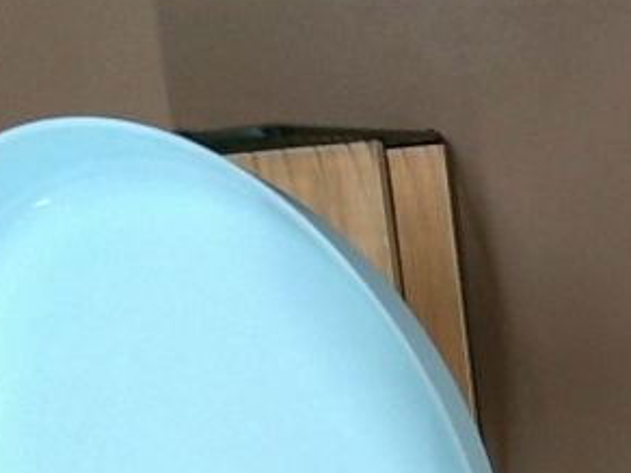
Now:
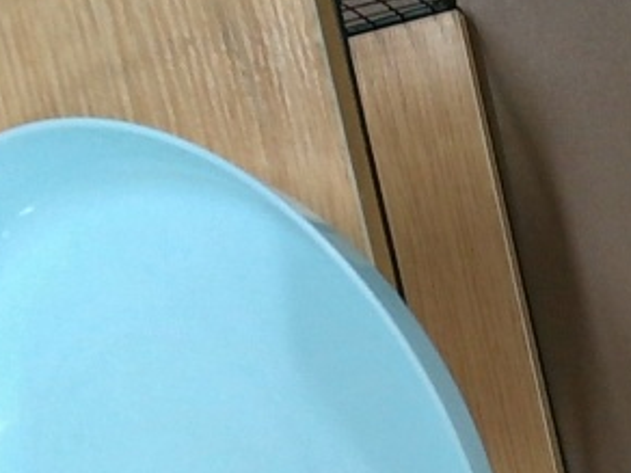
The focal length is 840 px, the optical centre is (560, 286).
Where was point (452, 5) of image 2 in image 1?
[438, 138]
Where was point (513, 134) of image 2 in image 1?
[471, 233]
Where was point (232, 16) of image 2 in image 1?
[332, 221]
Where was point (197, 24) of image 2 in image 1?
hidden
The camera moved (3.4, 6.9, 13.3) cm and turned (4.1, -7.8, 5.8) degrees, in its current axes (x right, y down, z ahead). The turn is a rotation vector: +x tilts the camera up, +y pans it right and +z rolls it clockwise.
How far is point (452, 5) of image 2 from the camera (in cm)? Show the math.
In image 1: (438, 138)
Lens distortion: small
Without the rotation = (438, 138) rotated by (-4.1, 7.8, -5.8) degrees = (543, 208)
Shift in y = 208 - 5 = 203 px
Pixels from centre = 208 - 286 = -78 px
Depth = (focal length * move down - pixels from centre * move ahead) / shift = (840 * 6.9 - (-78) * 13.3) / 203 = (5796 - (-1037.4)) / 203 = 6833.4 / 203 = 33.7 cm
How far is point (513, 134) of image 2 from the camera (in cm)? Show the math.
In image 1: (471, 233)
Lens distortion: small
Without the rotation = (471, 233) rotated by (-4.1, 7.8, -5.8) degrees = (584, 297)
Shift in y = 297 - 134 = 163 px
Pixels from centre = 297 - 286 = 11 px
Depth = (focal length * move down - pixels from centre * move ahead) / shift = (840 * 6.9 - 11 * 13.3) / 163 = (5796 - 146.3) / 163 = 5649.7 / 163 = 34.7 cm
